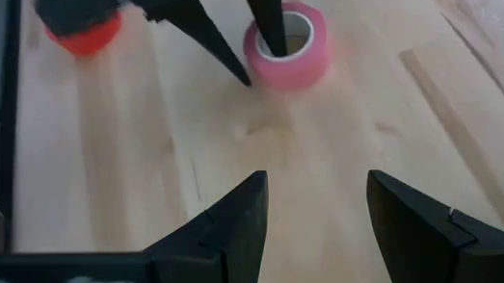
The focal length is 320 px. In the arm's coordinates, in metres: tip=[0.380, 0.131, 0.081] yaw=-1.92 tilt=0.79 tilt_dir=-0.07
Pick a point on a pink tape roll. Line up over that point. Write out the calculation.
Pink tape roll: pixel (289, 72)
Where the gripper would land: (353, 220)
Gap right in the image ≈ -0.033 m
Gap up in the image ≈ 0.094 m
Image right, in the arm's axes = (cos(yaw), sin(yaw)) = (cos(-1.92), sin(-1.92)) = (-0.342, -0.940)
Image up, in the arm's axes = (-sin(yaw), cos(yaw)) = (0.940, -0.342)
Move = gap right × image right + gap up × image up = -0.033 × (-0.342, -0.940) + 0.094 × (0.940, -0.342) = (0.100, -0.001) m
Target = tip + move = (0.380, 0.131) + (0.100, -0.001) = (0.480, 0.130) m
Distance to move = √(0.100² + (-0.001)²) = 0.100 m
Lined up before moving (within 0.02 m)? 0.100 ≥ 0.02, so no
